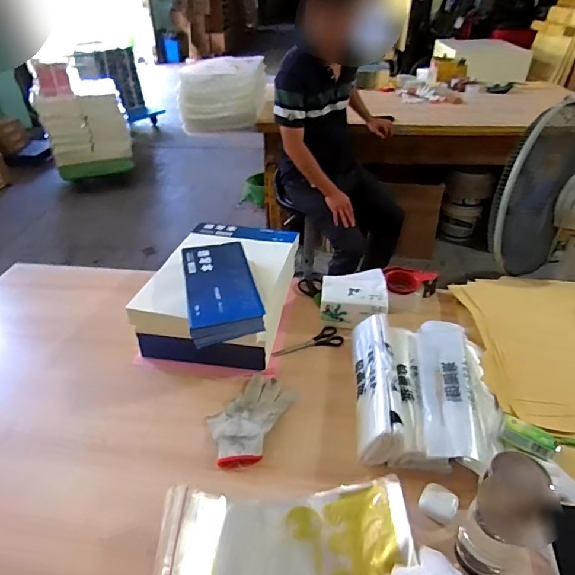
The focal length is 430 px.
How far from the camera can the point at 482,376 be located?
79.4cm

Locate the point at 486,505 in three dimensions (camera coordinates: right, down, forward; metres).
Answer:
(0.229, 0.250, 0.498)

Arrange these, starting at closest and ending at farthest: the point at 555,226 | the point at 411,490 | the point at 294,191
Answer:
the point at 411,490, the point at 555,226, the point at 294,191

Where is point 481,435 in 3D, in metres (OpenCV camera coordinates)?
(0.297, 0.228, 0.666)

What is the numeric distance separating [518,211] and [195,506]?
1.000 metres

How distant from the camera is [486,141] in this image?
214.0 centimetres

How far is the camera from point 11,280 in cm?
107.1

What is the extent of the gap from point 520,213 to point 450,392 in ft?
1.974

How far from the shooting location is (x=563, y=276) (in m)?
1.152

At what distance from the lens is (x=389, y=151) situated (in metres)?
2.171

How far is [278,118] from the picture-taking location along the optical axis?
66.86 inches

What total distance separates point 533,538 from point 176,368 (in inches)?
24.53

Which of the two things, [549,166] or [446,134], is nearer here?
[549,166]

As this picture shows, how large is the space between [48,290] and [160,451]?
1.958 feet

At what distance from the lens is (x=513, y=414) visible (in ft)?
2.441

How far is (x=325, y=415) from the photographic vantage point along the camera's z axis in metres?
0.763

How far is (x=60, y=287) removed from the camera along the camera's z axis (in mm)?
1086

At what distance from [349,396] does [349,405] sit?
0.021 meters

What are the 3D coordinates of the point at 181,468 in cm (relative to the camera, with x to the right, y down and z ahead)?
(-16.5, 28.2, 67.5)

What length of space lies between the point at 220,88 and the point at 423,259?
1.354 meters

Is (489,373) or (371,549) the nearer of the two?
(371,549)

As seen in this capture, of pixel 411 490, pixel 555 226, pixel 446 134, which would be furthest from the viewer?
pixel 446 134
